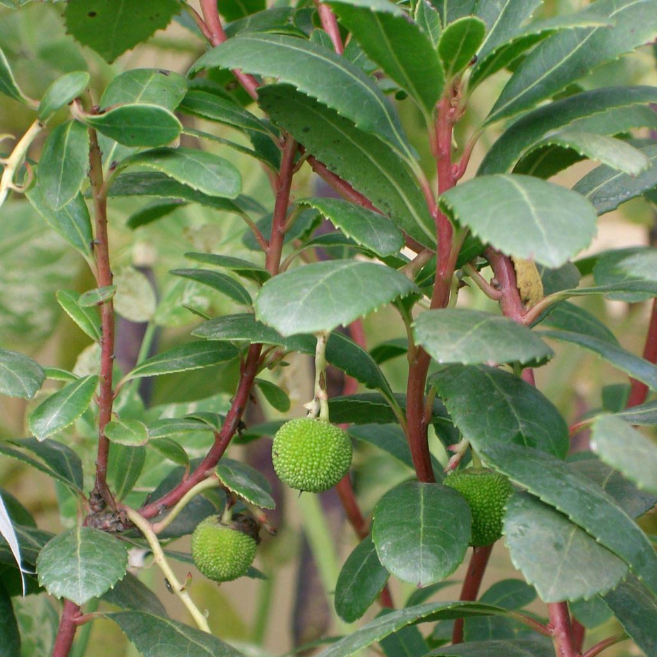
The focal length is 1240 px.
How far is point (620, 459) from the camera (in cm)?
21.1
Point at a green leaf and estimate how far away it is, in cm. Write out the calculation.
Location: (312, 79)
Opposite edges: (226, 42), (409, 147)
Size in the image = sqrt((409 - 226)**2 + (147 - 42)**2) = 211 px
True size ~ 4.5 cm
Depth = focal length * true size / size in the image = 1240 * 4.5 / 211 = 26.4 cm
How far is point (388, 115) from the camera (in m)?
0.268
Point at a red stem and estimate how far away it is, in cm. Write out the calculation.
Location: (104, 312)
Opposite edges: (91, 128), (112, 507)
Size in the image = sqrt((112 - 91)**2 + (507 - 128)**2) = 380 px
True size ~ 8.9 cm
Depth = focal length * true size / size in the image = 1240 * 8.9 / 380 = 29.0 cm
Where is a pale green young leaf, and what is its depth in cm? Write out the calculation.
Location: (523, 216)
Opposite edges: (441, 196), (594, 235)
Size in the image = sqrt((594 - 441)**2 + (235 - 196)**2) = 158 px
True size ~ 2.8 cm
Depth = focal length * true size / size in the image = 1240 * 2.8 / 158 = 22.0 cm
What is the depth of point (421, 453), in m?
0.292
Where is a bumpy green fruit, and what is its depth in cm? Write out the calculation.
Location: (310, 454)
Opposite edges: (271, 450), (351, 458)
Size in the image = sqrt((351 - 271)**2 + (458 - 450)**2) = 80 px
True size ~ 1.8 cm
Depth = focal length * true size / size in the image = 1240 * 1.8 / 80 = 27.9 cm
